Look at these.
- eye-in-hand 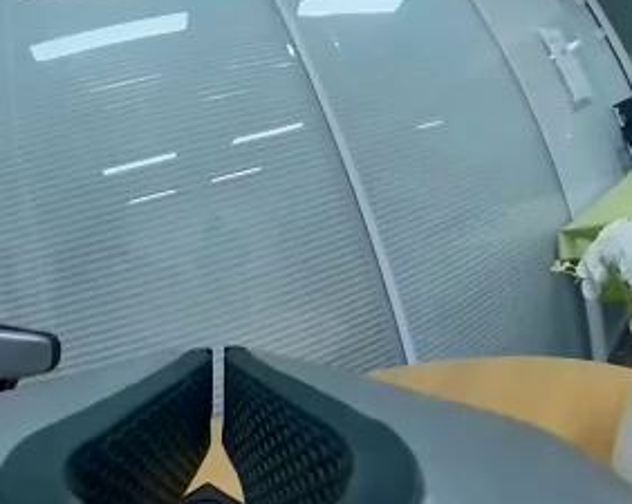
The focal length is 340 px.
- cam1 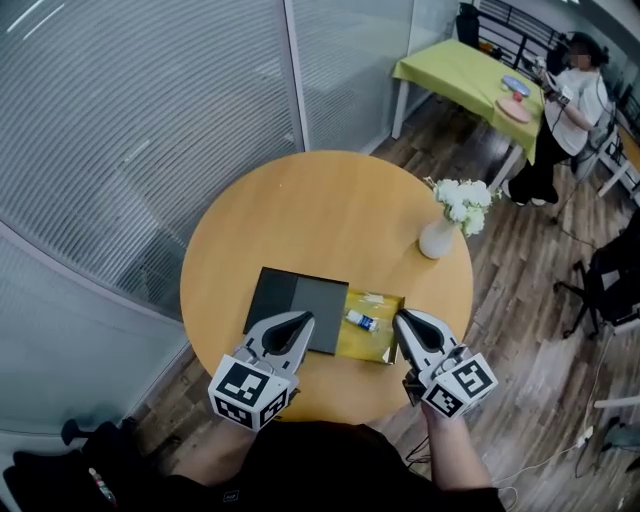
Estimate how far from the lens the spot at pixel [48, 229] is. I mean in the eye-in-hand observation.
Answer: 70 cm.
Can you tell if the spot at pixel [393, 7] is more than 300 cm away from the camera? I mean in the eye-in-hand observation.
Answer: No.
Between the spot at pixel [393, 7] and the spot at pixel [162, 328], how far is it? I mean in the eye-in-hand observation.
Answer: 146 cm.
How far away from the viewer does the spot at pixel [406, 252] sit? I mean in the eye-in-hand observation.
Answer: 111 cm.
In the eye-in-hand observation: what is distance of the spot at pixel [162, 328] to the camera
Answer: 81 cm.
